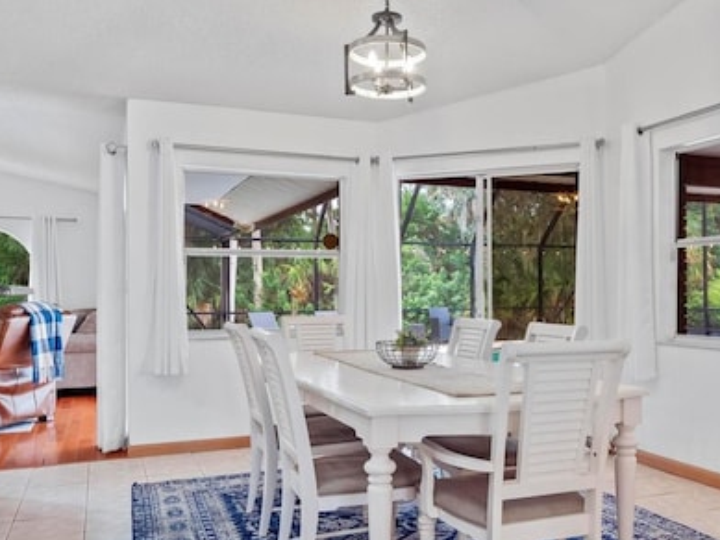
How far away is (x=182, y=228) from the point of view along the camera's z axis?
16.1 ft

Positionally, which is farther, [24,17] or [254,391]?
[24,17]

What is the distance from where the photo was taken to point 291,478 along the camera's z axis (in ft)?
8.37

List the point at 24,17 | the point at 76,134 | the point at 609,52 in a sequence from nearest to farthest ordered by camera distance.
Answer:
1. the point at 24,17
2. the point at 609,52
3. the point at 76,134

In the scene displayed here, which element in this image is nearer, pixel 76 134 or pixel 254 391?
pixel 254 391

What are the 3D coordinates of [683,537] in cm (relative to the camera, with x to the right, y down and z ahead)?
(137, 113, 291)

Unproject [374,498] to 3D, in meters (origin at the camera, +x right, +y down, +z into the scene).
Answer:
(0.04, 0.66, 2.07)

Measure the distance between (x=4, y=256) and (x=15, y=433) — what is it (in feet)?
14.4

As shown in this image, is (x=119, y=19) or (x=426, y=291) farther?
(x=426, y=291)

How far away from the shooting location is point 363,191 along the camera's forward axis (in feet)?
17.4

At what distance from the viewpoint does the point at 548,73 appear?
471 cm

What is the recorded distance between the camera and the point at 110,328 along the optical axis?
495cm

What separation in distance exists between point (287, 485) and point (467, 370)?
80 cm

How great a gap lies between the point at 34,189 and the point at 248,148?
5509 mm

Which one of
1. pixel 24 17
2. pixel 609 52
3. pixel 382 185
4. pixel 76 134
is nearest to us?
pixel 24 17

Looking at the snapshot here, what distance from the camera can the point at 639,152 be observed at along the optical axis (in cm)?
422

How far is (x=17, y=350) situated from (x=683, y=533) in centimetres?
489

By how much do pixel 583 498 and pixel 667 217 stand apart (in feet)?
8.36

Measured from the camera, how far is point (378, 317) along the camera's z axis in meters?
5.21

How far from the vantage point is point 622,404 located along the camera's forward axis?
7.60 ft

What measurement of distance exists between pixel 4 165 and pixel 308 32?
20.5 feet

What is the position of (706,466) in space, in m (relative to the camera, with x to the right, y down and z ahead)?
(1.88, 1.07, 3.74)

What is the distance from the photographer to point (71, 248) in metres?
9.55
